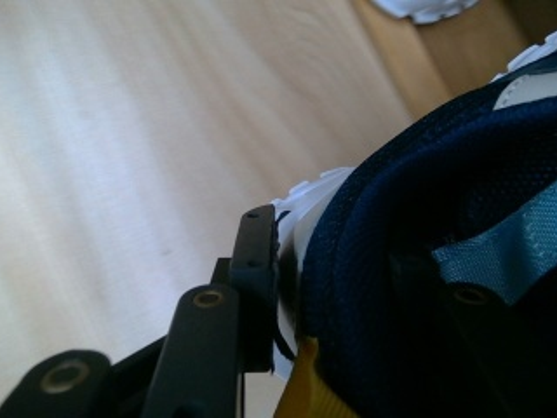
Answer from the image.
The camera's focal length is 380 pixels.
Q: How far is the sneaker at (474, 175) from where the picture was taken? I need it in m.
A: 0.081 m
Q: What's the depth of the spot at (9, 286) in this frame? I need it in m.
A: 0.187 m
Q: what depth is the spot at (214, 305) at
I need it in m.
A: 0.070 m
Q: If I drew a straight line from the spot at (528, 286) to the spot at (49, 288), how long would it be? I need it in m.
A: 0.200 m
Q: Say the depth of the spot at (26, 190). I need it in m.
A: 0.191 m
Q: camera to the spot at (354, 194) distance pls
I need it in m.
A: 0.076 m
Q: From where the camera stands, is the spot at (138, 286) or the spot at (528, 286) closer?
A: the spot at (528, 286)
Q: Would you say the spot at (49, 288) lies more than 0.08 m from where the camera is? Return a boolean.
A: true
